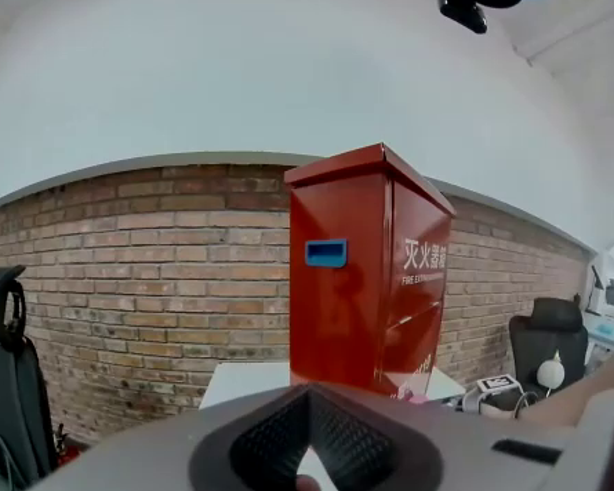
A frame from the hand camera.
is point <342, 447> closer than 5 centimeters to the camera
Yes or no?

no

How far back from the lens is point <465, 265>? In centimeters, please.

84.7 centimeters

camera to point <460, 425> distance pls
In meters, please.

0.048 meters

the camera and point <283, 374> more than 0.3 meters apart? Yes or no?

yes

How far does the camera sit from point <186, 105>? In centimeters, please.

53.4 centimeters

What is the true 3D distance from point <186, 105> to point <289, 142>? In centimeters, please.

33.5 centimeters

